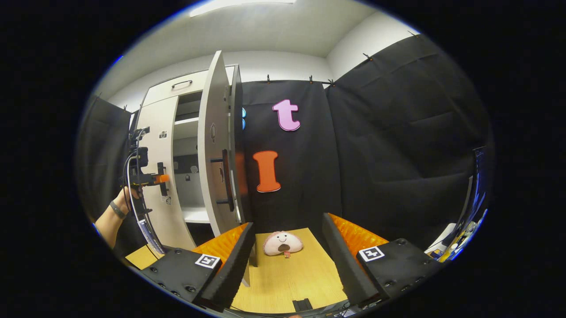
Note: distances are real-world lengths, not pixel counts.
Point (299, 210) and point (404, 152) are 84.7 centimeters apart.
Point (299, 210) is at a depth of 101.4 centimeters.
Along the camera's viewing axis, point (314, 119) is 105.5 centimeters out.
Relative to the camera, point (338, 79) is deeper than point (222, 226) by 70.9 centimeters.
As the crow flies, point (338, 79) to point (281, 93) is 53.5 centimeters.
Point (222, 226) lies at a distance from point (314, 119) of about 103.3 centimeters.
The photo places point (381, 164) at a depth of 71.7 centimeters.
